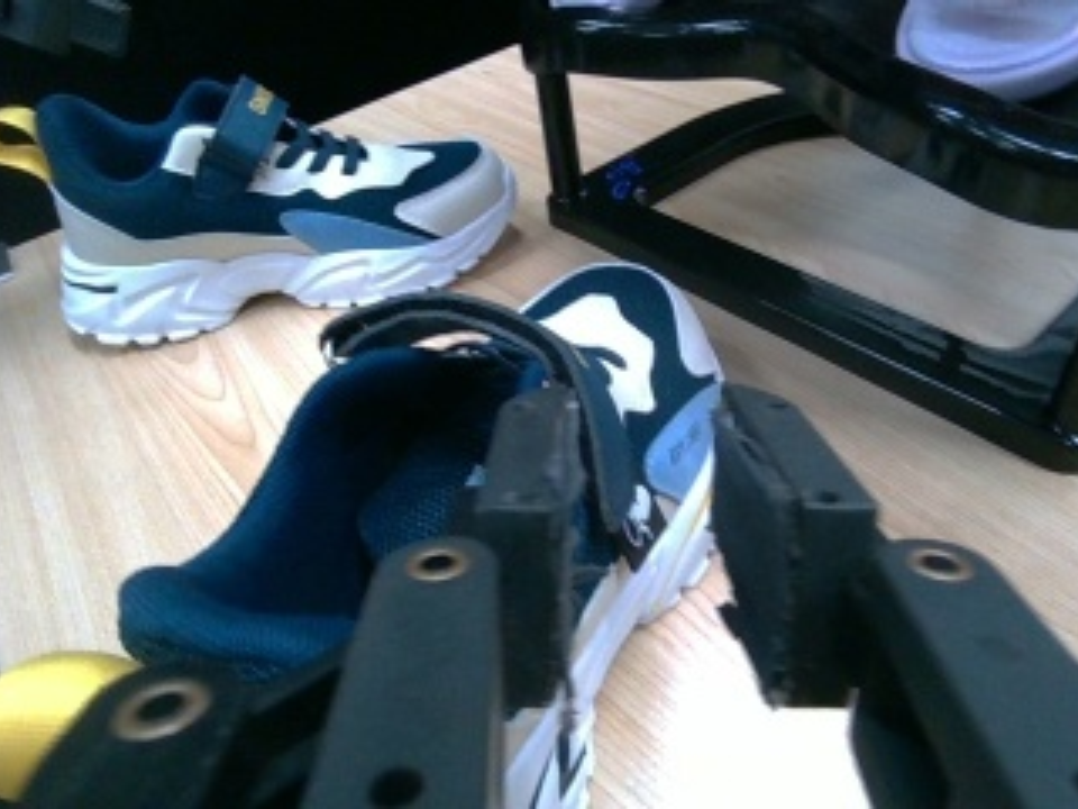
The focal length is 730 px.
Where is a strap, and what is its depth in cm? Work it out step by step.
Location: (254, 116)
Edges: (214, 198), (264, 91)
Size in pixels = sqrt((264 - 214)^2 + (198 - 91)^2) = 118 px
Real size ≈ 5.0 cm
Distance from the camera = focal length * real size / size in pixels = 730 * 5.0 / 118 = 30.9 cm
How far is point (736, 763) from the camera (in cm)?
18.0
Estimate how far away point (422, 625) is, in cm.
6.1
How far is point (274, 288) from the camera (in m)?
0.351
